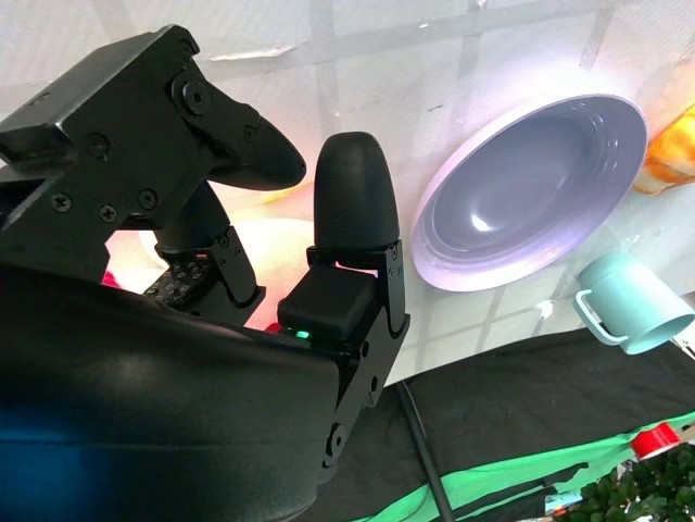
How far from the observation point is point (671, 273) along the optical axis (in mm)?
625

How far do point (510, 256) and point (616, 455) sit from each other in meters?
0.859

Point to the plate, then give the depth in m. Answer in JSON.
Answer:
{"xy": [532, 190], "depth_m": 0.366}

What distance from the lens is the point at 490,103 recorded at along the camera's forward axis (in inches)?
11.49

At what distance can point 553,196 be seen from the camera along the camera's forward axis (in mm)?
375

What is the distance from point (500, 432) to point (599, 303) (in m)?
0.462

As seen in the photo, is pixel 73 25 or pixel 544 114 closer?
pixel 73 25

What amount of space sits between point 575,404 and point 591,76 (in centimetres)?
75.8

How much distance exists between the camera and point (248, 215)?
0.293 metres

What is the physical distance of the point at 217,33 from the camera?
203 millimetres

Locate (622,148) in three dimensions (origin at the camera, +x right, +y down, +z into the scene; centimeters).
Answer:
(20.4, -8.7, 31.7)

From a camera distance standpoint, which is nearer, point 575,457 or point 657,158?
point 657,158

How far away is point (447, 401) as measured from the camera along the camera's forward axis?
0.856 m

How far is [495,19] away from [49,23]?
22.6 cm

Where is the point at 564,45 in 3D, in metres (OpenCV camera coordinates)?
(0.139, -0.142, 0.276)

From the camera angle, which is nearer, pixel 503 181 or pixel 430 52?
pixel 430 52

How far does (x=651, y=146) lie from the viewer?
14.04 inches

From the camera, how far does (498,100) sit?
293 mm
